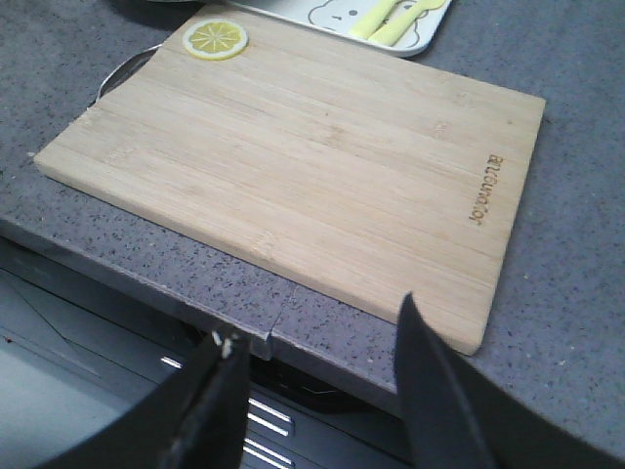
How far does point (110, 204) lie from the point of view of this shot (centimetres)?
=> 34.6
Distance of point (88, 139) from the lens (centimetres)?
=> 35.9
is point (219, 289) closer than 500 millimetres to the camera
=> Yes
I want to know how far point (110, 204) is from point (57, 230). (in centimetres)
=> 3.8
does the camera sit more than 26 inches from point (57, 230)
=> No
